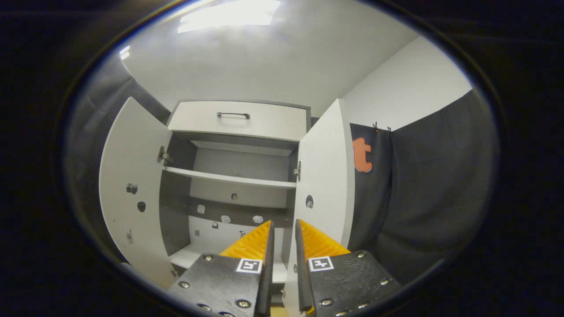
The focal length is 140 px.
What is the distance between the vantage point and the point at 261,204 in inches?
25.00

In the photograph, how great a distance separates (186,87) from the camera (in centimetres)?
164.5

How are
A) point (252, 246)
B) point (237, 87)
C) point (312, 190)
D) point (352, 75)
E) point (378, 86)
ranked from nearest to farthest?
1. point (252, 246)
2. point (312, 190)
3. point (378, 86)
4. point (352, 75)
5. point (237, 87)

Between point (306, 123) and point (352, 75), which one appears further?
point (352, 75)

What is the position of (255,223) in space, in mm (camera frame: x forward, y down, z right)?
(604, 332, -130)

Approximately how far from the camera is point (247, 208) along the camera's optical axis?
2.034ft

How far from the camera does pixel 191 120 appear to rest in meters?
0.40

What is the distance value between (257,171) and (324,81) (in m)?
1.96

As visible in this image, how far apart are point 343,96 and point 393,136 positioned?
160.5 cm

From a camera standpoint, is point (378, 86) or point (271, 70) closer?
point (378, 86)

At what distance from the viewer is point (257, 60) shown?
1.38 meters

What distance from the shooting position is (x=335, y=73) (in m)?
1.57

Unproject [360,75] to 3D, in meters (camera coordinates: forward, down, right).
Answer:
(1.479, -1.459, 1.153)

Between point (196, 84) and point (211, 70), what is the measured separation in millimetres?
421

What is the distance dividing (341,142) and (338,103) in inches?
3.25

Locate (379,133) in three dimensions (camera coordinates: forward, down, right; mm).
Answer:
(874, -244, 733)

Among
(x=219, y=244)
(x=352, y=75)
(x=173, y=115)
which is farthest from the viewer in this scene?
(x=352, y=75)

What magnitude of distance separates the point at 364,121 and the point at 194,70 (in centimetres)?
245.6

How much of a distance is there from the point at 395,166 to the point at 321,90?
1832 mm

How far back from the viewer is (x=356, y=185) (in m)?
0.74

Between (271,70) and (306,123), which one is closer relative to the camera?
(306,123)

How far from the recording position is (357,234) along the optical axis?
66.2 cm

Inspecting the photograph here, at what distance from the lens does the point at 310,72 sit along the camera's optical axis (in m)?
1.60
